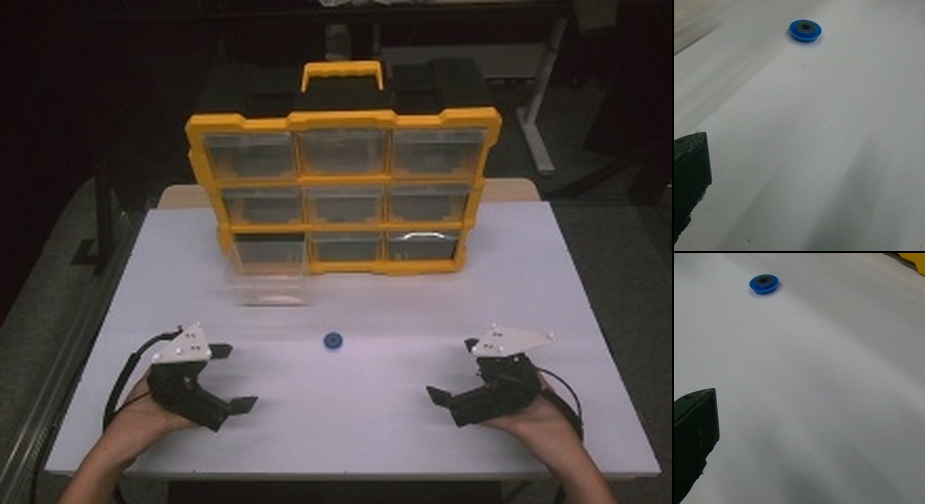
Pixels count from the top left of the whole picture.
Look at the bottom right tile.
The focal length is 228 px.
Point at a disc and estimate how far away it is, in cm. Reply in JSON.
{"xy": [764, 283], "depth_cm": 23.2}
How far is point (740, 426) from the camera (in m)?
0.147
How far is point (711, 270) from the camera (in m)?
0.263
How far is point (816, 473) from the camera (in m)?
0.127
